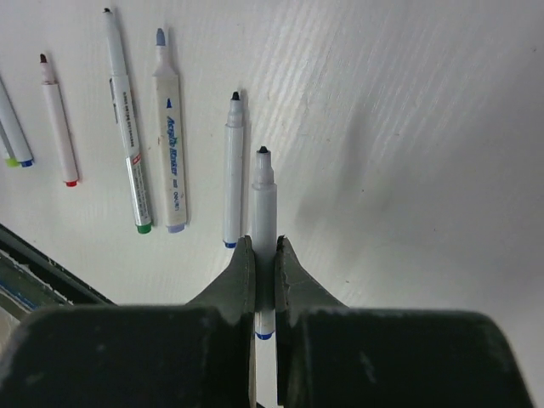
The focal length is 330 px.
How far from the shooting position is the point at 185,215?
202 millimetres

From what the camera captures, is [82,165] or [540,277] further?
[82,165]

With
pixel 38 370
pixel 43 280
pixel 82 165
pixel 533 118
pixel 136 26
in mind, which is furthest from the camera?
pixel 43 280

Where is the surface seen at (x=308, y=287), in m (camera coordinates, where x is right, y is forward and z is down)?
(0.010, 0.089, 0.022)

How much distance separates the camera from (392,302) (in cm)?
16.6

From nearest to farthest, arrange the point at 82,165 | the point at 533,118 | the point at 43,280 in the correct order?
the point at 533,118 → the point at 82,165 → the point at 43,280

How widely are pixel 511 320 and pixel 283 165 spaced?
122mm

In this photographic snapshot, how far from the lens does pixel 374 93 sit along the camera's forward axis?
5.09 inches

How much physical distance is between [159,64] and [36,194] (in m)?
0.19

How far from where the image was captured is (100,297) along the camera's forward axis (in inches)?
12.05

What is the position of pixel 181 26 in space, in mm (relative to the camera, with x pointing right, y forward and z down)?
(-42, 153, -83)

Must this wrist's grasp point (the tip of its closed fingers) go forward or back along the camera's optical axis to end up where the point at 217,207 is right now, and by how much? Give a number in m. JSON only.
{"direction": "forward", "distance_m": 0.042}

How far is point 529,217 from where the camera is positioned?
0.406 ft

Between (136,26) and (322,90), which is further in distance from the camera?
(136,26)

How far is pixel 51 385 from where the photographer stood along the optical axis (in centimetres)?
3.0

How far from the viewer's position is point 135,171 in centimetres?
19.9

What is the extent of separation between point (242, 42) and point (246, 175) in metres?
0.06

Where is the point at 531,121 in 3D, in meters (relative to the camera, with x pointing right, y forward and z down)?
(0.088, 0.111, -0.028)

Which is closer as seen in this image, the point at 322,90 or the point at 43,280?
the point at 322,90

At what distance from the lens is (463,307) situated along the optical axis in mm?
150

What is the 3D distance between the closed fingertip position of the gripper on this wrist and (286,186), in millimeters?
31

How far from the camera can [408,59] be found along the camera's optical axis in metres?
0.12

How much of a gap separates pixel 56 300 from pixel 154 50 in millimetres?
306

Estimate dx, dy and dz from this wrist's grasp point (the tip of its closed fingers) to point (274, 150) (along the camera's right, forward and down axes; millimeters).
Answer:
(3, 9, -43)

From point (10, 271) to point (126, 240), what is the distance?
0.23 meters

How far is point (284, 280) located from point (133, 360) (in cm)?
6.5

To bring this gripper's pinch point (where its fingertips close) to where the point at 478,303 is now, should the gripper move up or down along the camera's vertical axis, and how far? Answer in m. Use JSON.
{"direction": "down", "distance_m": 0.027}
